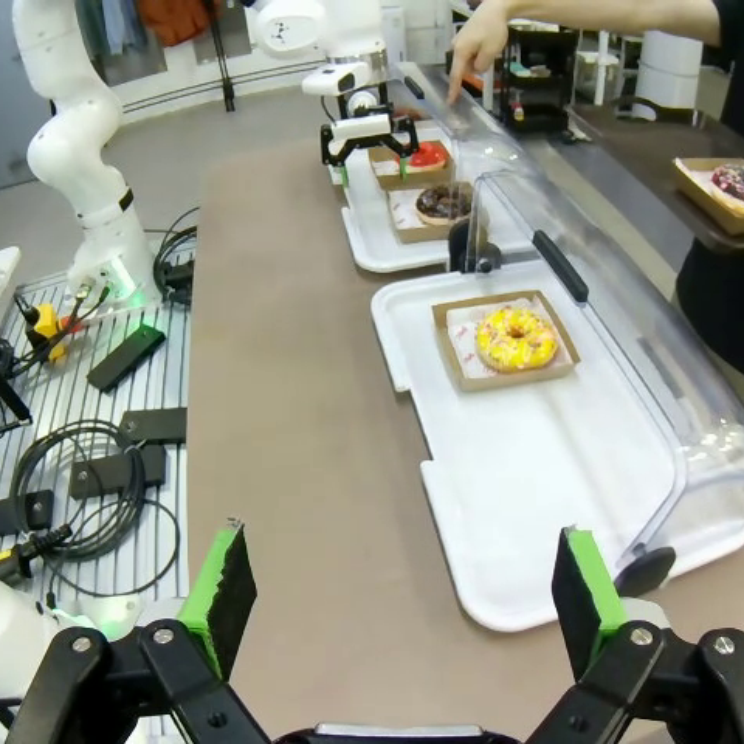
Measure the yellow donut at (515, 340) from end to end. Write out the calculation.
Real span: about 9.2 cm
Opposite edges: (476, 339), (555, 339)
Apparent span = 555 - 476 = 79 px
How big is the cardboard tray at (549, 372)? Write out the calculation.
Real span: about 14.9 cm
Opposite edges: (443, 350), (565, 330)
Apparent span = sqrt((565 - 443)^2 + (350 - 330)^2) = 124 px
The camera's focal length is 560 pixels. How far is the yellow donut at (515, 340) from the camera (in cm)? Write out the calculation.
Distance from the camera = focal length * real span / apparent span = 560 * 9.2 / 79 = 65.2 cm
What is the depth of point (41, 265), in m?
2.508
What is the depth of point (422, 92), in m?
0.762
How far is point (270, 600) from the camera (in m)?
0.475
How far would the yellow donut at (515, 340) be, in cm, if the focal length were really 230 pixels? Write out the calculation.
Distance from the camera = focal length * real span / apparent span = 230 * 9.2 / 79 = 26.8 cm
